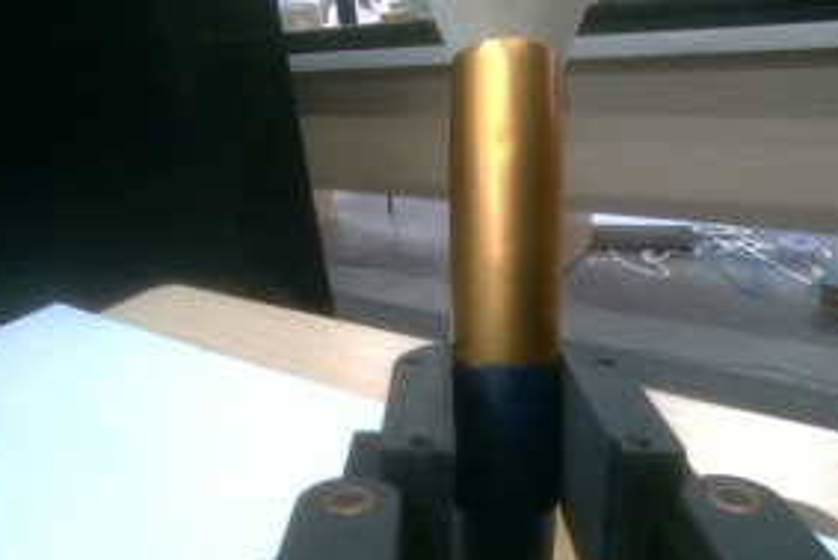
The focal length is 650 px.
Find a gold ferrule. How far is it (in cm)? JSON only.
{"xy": [507, 211], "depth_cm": 8.0}
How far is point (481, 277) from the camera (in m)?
0.082
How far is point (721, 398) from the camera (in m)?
1.335
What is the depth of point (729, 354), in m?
1.459
